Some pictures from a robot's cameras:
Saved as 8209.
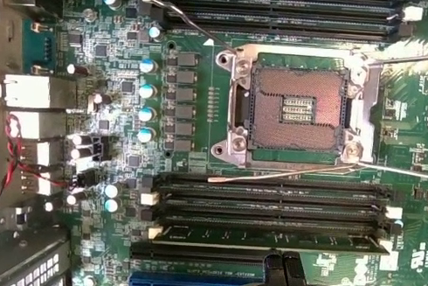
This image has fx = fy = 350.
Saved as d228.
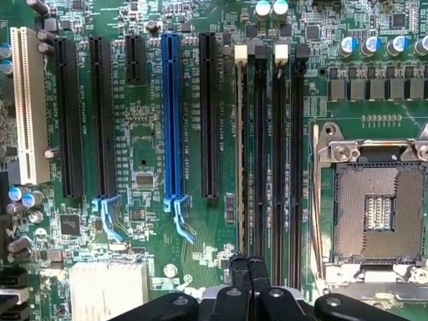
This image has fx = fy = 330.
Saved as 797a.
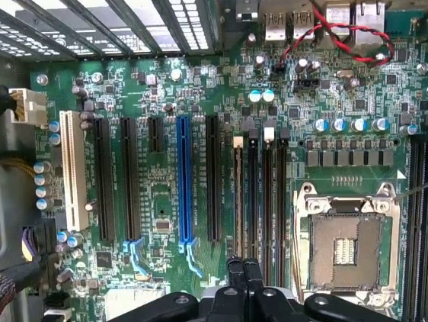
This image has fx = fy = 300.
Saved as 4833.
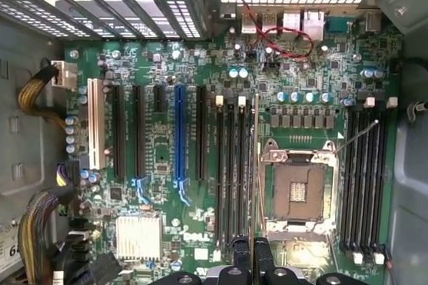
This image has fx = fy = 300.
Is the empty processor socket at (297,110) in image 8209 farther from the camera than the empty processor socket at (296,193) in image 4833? Nope
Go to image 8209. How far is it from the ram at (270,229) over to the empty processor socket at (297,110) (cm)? 7.7 centimetres
